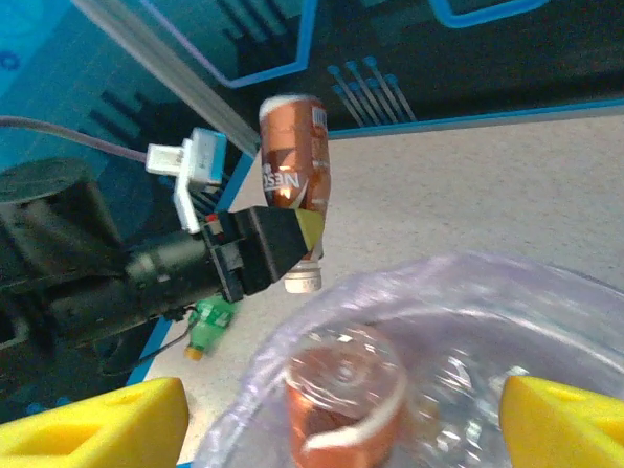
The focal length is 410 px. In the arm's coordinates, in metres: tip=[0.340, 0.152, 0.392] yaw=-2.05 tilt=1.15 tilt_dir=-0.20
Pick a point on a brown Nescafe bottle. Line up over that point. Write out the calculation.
Brown Nescafe bottle: pixel (294, 131)
Going straight down, the gripper lands at: (484, 458)
Error right in the image: about -0.095 m
Error up in the image: about 0.239 m
Image right, in the arm's axes = (cos(yaw), sin(yaw)) = (cos(-2.05), sin(-2.05)) = (-0.461, -0.887)
Image up, in the arm's axes = (-sin(yaw), cos(yaw)) = (0.887, -0.461)
Move = error right * image right + error up * image up = -0.095 * (-0.461, -0.887) + 0.239 * (0.887, -0.461) = (0.256, -0.026) m
Target = tip + move = (0.340, 0.152) + (0.256, -0.026) = (0.596, 0.126) m
Distance to move = sqrt(0.256^2 + (-0.026)^2) = 0.257 m
Lined up to begin with (within 0.02 m)? 0.257 >= 0.02, so no
